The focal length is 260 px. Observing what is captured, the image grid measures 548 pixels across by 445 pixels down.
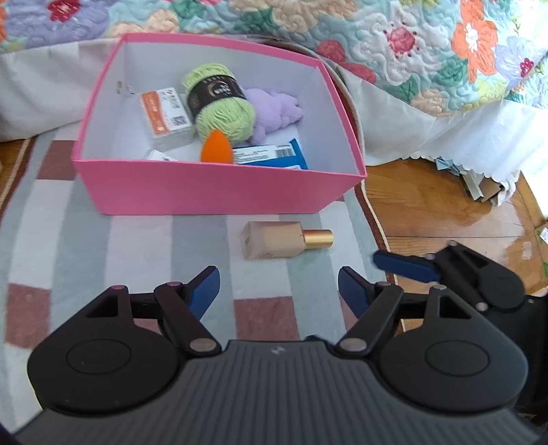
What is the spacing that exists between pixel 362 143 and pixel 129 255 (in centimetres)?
38.2

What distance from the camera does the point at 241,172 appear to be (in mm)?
215

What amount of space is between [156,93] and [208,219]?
187mm

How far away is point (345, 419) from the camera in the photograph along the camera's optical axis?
0.037m

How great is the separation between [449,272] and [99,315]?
20.1 cm

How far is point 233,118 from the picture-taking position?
11.10 inches

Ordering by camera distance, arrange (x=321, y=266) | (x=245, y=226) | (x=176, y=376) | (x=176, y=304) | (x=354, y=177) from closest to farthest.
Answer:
(x=176, y=376) < (x=176, y=304) < (x=354, y=177) < (x=245, y=226) < (x=321, y=266)

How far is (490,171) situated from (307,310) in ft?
1.862

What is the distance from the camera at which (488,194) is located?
65.8 cm

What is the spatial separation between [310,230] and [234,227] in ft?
0.296

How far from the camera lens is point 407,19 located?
0.756 ft

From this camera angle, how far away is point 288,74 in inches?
13.67

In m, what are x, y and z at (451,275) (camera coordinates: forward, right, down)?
(0.144, 0.122, 0.044)

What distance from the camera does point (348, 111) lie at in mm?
381

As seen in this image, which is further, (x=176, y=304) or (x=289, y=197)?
(x=289, y=197)

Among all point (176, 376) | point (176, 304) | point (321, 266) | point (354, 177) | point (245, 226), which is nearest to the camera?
point (176, 376)

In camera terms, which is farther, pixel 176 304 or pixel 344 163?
pixel 344 163

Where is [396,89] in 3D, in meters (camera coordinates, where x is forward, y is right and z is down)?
(0.335, 0.189, -0.193)

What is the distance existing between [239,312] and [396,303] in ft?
0.650

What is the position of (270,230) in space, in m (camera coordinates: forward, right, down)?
(0.274, -0.007, 0.020)

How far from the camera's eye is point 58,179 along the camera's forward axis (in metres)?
0.230

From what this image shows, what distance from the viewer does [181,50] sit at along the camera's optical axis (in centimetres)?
27.0
